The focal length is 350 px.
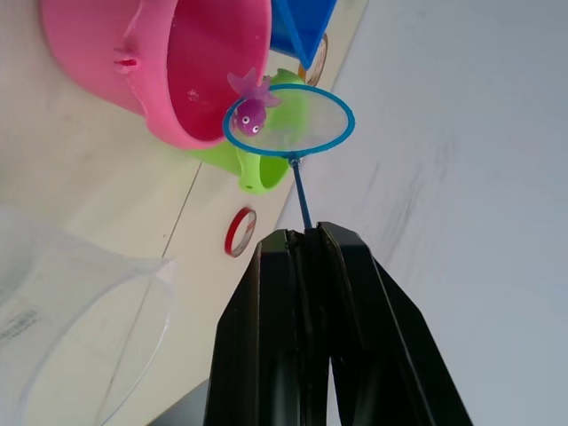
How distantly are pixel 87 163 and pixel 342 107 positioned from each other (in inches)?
7.63

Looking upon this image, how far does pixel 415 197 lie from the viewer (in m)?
0.742

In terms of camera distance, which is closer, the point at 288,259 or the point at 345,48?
the point at 288,259

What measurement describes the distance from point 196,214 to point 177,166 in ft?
0.321

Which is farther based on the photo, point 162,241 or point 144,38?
point 162,241

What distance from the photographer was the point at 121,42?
16.0 centimetres

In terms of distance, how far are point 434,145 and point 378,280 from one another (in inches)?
29.61

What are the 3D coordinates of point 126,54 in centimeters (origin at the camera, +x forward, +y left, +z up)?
(16.0, 7.1, 7.1)

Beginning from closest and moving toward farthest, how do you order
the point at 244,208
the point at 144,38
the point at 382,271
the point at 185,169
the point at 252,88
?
the point at 382,271
the point at 144,38
the point at 252,88
the point at 185,169
the point at 244,208

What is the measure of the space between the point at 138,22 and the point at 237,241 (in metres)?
0.497

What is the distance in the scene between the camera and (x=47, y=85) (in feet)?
0.703

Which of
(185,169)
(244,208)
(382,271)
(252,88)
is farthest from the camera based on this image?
(244,208)

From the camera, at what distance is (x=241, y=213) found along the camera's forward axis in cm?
58.4

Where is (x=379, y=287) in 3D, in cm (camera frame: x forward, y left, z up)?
(6.6, -1.8, -1.5)

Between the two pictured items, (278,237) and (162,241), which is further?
(162,241)

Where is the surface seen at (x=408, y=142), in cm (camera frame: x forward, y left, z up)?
(75.1, -27.3, 14.4)

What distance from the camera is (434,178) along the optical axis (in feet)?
2.409

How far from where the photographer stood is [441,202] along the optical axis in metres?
0.728

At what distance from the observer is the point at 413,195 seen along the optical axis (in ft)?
2.438

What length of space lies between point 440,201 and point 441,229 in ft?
0.195

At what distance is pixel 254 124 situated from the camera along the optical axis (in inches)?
7.66

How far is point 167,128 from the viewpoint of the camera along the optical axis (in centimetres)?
18.8

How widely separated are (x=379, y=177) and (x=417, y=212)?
109 millimetres
